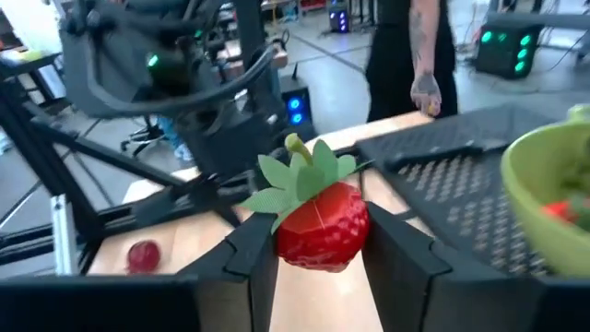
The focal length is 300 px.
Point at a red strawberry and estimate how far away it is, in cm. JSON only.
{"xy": [323, 231], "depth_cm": 8.7}
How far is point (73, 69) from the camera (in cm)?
19.8
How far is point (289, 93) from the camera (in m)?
2.243
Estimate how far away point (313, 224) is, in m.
0.089
